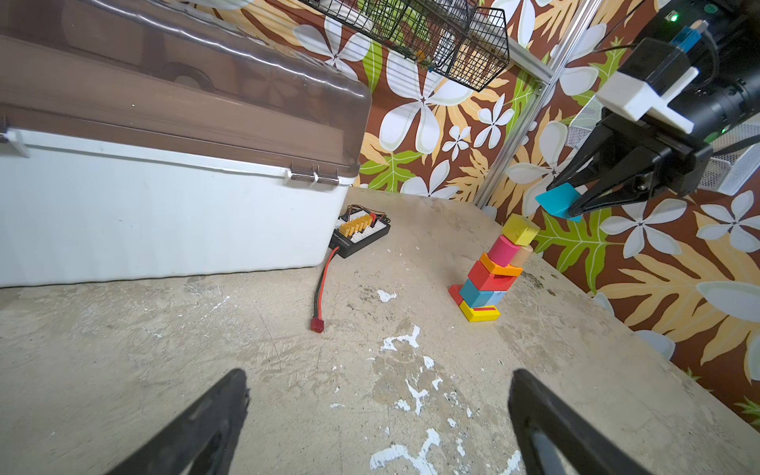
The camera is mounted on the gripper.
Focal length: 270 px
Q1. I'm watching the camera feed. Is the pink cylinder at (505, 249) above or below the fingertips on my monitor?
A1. Above.

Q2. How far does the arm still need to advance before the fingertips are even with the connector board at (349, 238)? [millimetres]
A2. 317

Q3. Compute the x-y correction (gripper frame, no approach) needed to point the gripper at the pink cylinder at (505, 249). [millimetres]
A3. 173 right and 88 down

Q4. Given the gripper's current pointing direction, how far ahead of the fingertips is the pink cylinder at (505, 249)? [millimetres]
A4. 244

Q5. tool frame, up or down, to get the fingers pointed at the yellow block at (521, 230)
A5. down

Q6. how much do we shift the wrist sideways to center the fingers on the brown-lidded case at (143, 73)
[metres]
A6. 0.155 left

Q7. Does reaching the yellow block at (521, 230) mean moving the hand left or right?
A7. right

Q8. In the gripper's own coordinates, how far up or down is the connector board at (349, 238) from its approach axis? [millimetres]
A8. 108 down

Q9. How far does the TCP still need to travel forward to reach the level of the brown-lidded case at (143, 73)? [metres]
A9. 0.146

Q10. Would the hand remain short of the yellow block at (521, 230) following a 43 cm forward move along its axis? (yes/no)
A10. No.

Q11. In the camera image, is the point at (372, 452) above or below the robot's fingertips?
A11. Below.

